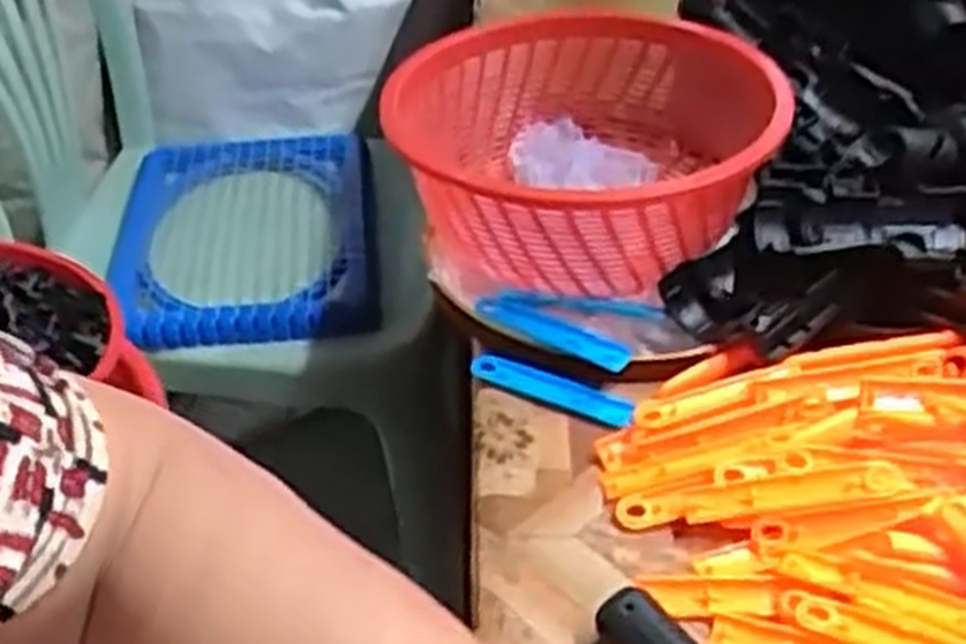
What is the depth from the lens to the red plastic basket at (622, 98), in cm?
55.9
